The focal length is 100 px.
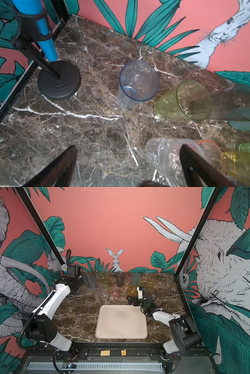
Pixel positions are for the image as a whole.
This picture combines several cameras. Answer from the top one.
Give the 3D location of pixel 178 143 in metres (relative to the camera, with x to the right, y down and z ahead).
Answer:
(0.096, 0.085, 0.189)

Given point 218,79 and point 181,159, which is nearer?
point 181,159

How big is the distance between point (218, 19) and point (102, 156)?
1.551 ft

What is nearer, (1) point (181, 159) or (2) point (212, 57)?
(1) point (181, 159)

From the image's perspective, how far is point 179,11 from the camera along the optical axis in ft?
0.94

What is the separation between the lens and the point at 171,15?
0.994 feet

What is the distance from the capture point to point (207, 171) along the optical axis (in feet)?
0.21

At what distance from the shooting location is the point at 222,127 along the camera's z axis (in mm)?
370

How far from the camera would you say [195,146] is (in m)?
0.19

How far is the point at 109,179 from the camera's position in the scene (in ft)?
0.92

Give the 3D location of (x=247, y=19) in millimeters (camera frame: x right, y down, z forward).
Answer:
(317, -179, 259)

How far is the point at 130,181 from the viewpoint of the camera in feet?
0.94

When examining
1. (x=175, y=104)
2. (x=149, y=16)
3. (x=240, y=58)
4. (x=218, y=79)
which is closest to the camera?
(x=175, y=104)

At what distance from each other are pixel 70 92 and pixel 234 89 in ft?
1.38

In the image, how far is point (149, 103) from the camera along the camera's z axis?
350mm

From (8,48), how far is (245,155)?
0.70 m

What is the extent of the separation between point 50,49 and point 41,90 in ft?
0.45
